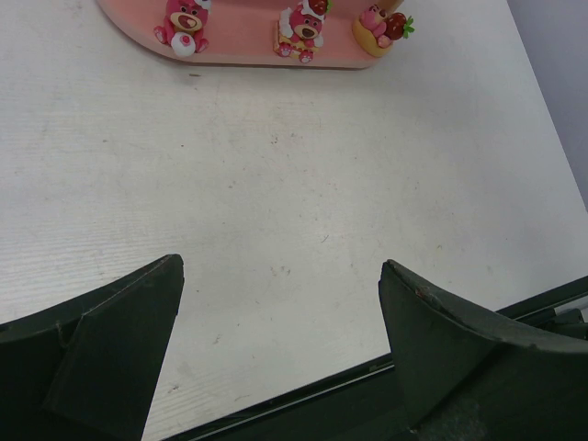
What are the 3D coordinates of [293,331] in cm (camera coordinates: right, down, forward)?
(0.1, 10.9, 36.9)

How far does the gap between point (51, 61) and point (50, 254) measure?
0.181m

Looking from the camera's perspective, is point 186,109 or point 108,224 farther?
point 186,109

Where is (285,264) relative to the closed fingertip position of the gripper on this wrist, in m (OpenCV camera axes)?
(-0.002, 0.025, 0.234)

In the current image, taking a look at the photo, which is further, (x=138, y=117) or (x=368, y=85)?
(x=368, y=85)

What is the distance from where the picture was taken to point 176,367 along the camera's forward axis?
0.314 metres

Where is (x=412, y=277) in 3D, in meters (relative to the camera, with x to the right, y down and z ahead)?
(0.039, 0.017, 0.119)

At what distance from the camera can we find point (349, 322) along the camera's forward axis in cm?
39.9

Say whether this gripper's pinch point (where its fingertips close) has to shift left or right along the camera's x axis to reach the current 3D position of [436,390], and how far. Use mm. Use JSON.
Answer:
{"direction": "right", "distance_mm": 41}

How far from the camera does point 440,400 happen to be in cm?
8.8

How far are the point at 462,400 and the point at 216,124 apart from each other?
0.363 meters

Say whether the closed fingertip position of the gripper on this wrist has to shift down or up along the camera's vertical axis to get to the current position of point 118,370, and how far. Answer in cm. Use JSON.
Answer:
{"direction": "down", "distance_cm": 2.2}

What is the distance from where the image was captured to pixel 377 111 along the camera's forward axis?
1.642 ft

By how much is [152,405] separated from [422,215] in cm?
38.5

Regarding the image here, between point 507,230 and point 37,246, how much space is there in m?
0.610

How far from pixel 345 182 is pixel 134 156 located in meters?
0.240

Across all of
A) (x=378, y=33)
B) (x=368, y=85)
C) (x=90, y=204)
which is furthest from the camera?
(x=368, y=85)

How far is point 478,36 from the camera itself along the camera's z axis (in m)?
0.670

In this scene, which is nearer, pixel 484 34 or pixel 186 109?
pixel 186 109

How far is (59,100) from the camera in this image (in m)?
0.325

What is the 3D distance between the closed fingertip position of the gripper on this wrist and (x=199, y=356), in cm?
21.7

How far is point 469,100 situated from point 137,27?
518 millimetres

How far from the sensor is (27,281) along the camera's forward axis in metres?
0.281

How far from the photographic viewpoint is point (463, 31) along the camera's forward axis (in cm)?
65.1

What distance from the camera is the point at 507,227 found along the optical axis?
56.5 centimetres

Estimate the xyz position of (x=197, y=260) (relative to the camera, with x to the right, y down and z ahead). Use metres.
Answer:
(-0.091, 0.034, 0.344)

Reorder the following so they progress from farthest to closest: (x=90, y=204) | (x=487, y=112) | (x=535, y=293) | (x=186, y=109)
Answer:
(x=487, y=112)
(x=535, y=293)
(x=186, y=109)
(x=90, y=204)
